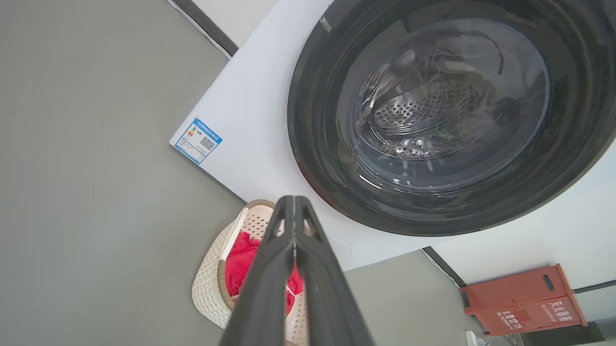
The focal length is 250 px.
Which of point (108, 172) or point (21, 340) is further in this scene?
point (108, 172)

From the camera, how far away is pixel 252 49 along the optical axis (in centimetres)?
43.1

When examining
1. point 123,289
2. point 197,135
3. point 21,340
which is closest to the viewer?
point 21,340

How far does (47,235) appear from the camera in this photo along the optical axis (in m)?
0.370

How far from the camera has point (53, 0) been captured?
53.7 cm

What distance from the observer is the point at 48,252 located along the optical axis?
1.189ft

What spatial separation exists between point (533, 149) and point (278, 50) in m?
0.490

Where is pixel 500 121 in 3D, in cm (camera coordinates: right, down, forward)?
(35.5, -9.5, 48.0)

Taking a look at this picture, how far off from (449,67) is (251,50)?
333 millimetres

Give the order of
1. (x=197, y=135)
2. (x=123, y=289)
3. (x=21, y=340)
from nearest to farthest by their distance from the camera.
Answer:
1. (x=21, y=340)
2. (x=123, y=289)
3. (x=197, y=135)

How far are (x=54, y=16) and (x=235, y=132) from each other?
486mm

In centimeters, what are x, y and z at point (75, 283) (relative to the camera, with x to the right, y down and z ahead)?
(-37.0, 17.5, 36.9)

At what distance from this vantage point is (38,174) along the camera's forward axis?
396 mm

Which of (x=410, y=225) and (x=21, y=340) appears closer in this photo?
(x=21, y=340)

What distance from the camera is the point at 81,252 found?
39.4 cm

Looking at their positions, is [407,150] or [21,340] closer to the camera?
[21,340]

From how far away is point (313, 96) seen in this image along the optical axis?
0.443 metres

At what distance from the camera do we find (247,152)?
1.890 feet

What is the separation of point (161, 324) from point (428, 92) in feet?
2.110

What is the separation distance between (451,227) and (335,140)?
31.8 centimetres

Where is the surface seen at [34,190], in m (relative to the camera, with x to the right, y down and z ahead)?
(-0.450, 0.028, 0.382)

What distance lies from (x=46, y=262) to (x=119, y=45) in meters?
0.531

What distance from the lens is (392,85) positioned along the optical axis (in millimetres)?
465
